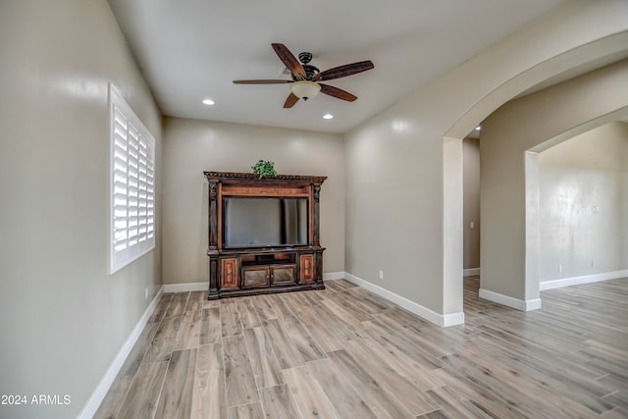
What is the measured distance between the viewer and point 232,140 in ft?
16.3

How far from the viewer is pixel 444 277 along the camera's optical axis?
3252mm

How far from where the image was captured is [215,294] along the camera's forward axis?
4.29m

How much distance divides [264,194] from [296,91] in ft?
7.67

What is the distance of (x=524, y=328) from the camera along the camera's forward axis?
10.5 ft

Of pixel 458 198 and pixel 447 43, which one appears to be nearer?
pixel 447 43

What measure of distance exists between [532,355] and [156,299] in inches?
178

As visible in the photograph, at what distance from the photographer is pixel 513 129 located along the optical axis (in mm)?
4008

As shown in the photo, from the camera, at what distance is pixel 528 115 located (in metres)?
3.84

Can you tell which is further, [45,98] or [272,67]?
[272,67]

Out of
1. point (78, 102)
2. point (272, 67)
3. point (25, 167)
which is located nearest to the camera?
point (25, 167)

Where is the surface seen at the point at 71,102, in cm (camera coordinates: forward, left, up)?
(158, 138, 61)

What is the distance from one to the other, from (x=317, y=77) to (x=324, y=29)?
0.39m

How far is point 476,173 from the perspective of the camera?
6031 mm

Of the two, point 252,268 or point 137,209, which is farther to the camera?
point 252,268

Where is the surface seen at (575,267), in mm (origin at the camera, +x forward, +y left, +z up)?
(4988, -4722, -1045)

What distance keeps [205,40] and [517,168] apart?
13.9 ft

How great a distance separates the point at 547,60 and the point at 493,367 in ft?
8.49

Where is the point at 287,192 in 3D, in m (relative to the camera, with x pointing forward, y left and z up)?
(4.99, 0.49, 0.30)

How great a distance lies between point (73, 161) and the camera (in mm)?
1606

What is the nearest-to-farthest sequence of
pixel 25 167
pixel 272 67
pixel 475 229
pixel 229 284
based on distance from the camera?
pixel 25 167 < pixel 272 67 < pixel 229 284 < pixel 475 229

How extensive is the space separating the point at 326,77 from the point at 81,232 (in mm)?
2267

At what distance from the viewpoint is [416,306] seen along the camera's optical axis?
3.63 meters
